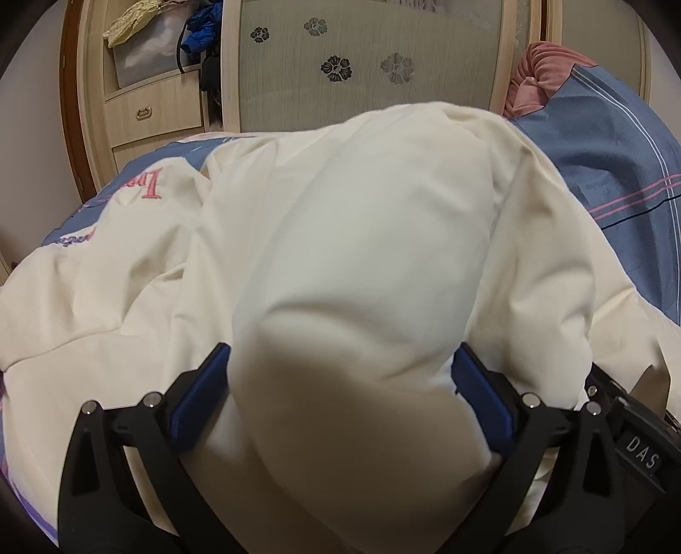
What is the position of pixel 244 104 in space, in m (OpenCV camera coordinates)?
(-0.265, -0.461, 0.577)

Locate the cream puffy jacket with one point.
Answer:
[362, 256]

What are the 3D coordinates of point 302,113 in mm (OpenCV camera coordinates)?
(-105, -433, 617)

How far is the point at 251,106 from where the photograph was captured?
0.585 metres

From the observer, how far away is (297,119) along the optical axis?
2.057ft

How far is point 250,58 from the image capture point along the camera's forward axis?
1.588ft

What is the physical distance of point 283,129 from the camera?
0.644m

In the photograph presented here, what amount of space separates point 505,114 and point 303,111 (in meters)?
0.594

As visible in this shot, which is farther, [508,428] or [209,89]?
[209,89]

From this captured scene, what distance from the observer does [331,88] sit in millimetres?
571

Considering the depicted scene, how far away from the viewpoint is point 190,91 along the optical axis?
55.7 centimetres

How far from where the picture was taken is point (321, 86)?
565mm

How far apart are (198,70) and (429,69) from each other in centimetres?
66.6

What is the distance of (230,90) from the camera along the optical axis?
53.1 cm

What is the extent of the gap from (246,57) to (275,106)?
176mm

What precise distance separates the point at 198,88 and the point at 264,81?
0.233 metres
